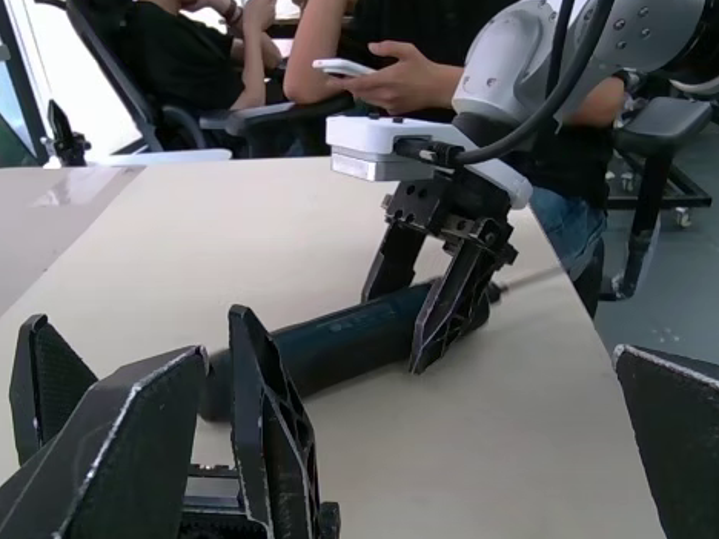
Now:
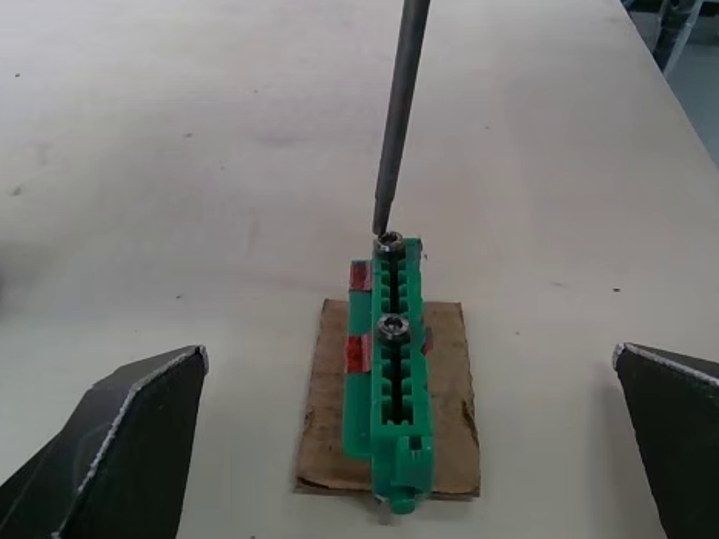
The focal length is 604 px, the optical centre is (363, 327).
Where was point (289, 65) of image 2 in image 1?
[414, 440]
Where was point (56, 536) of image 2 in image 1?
on the gripper
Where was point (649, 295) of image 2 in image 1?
out of view
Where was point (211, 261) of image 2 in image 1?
out of view
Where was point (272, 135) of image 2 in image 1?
[421, 503]
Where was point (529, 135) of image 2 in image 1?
[572, 491]
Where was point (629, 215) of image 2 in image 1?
out of view
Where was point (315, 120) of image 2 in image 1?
[443, 488]
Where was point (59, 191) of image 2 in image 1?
out of view
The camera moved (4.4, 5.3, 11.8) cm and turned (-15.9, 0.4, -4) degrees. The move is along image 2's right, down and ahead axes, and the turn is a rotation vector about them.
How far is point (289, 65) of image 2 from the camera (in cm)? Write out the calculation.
Match in image 1: (414, 440)
Lens distortion: small
Without the rotation = (414, 440) rotated by (15.9, -0.4, 4) degrees = (407, 274)
Parallax in y = 274 - 65 = 209 px
Pixels from centre = 274 - 327 = -53 px
Depth = (focal length * move down - pixels from centre * move ahead) / parallax = (604 * 5.3 - (-53) * 11.8) / 209 = (3201.2 - (-625.4)) / 209 = 3826.6 / 209 = 18.3 cm
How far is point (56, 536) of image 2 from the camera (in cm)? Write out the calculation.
Match in image 1: it moves with the camera, so can't triangulate
Depth: about 5.7 cm
